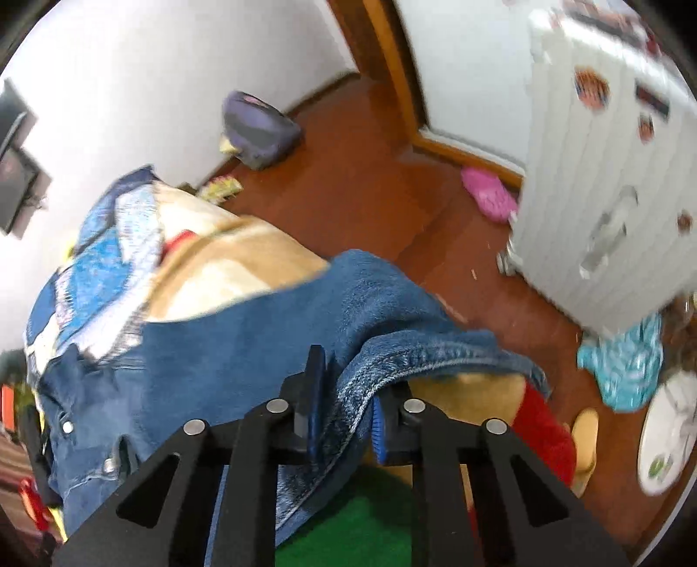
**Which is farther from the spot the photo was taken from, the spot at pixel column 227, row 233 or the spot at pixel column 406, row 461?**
The spot at pixel column 227, row 233.

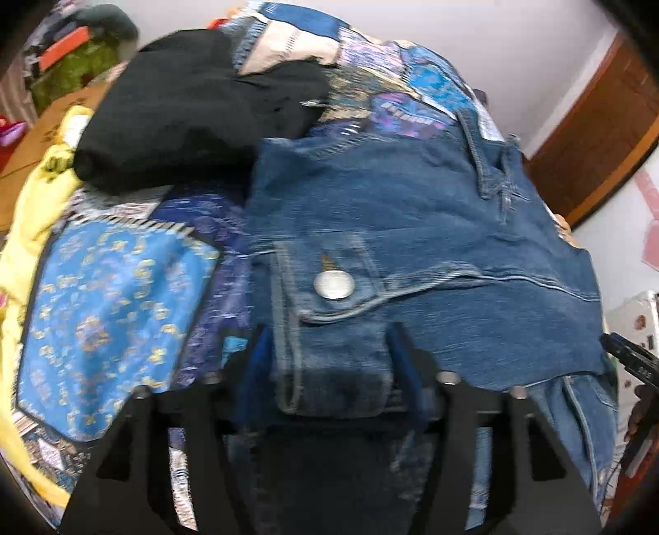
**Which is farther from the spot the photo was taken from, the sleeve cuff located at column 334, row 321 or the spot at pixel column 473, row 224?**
The spot at pixel column 473, row 224.

